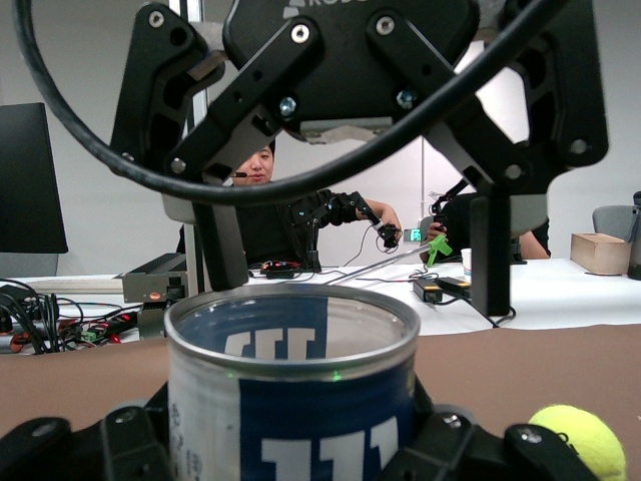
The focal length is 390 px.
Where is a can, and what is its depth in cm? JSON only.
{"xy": [292, 375], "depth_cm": 8.8}
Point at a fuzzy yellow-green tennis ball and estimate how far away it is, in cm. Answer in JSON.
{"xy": [588, 436], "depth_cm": 29.1}
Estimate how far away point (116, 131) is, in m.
0.135
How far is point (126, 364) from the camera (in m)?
0.557
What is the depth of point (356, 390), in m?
0.093
